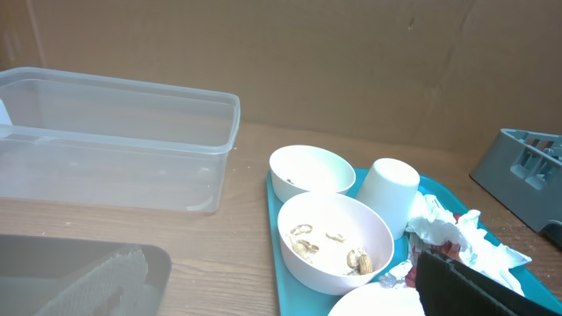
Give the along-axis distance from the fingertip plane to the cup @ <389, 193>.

The forward distance from the fingertips along the gripper's pointing direction to the cup @ <389, 193> is 8.3 inches.

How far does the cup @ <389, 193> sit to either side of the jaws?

The side offset from the fingertips to the cup @ <389, 193> works out to 5.0 inches to the right.

